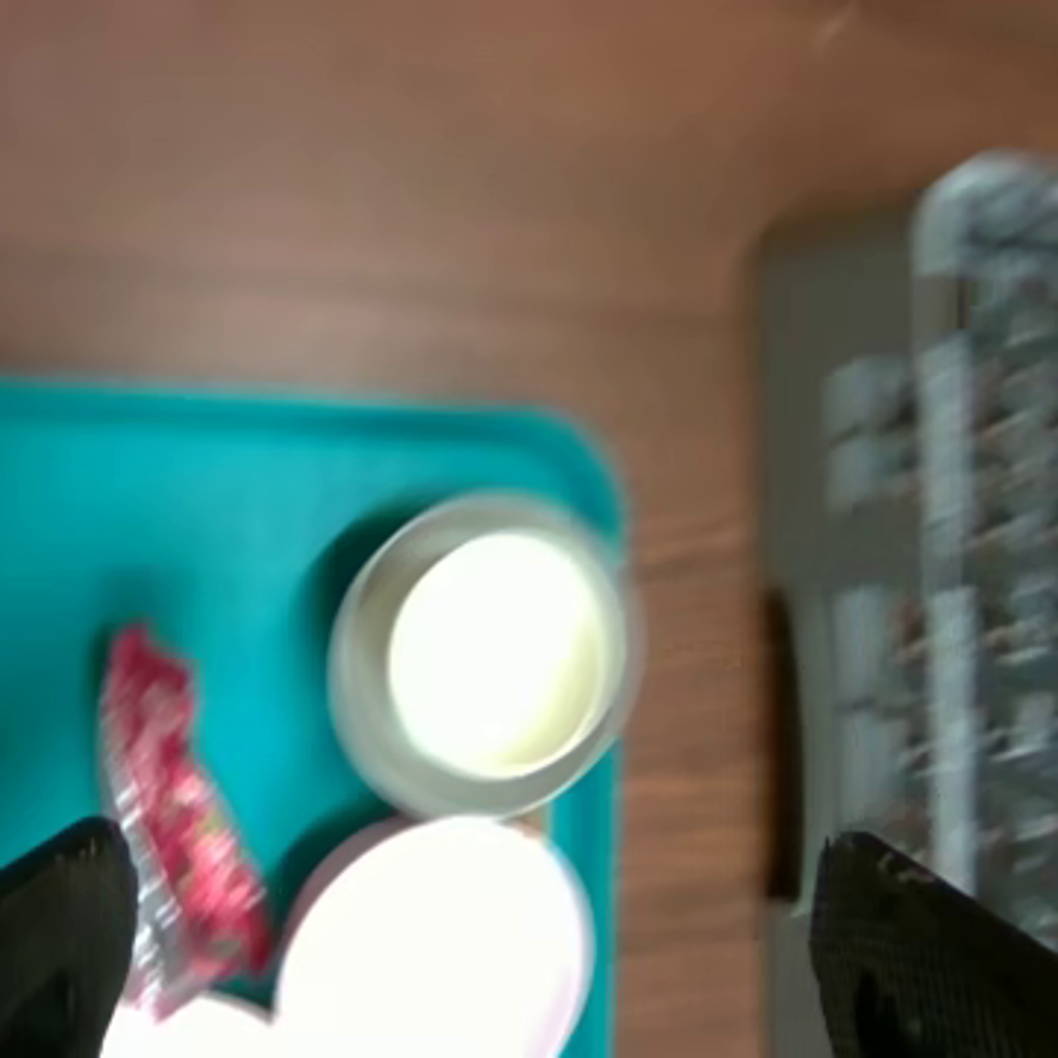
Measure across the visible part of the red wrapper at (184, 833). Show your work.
Real size ≈ 12.2 cm
Edges: (166, 652), (201, 988)
Size in pixels = √((201 - 166)² + (988 - 652)²) = 338 px
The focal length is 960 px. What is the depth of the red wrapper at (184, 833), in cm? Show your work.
Depth = focal length × real size / size in pixels = 960 × 12.2 / 338 = 34.7 cm
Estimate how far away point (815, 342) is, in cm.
41.4
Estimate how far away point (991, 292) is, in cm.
46.4
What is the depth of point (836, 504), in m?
0.409
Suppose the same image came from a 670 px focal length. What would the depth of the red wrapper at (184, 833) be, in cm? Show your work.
Depth = focal length × real size / size in pixels = 670 × 12.2 / 338 = 24.2 cm
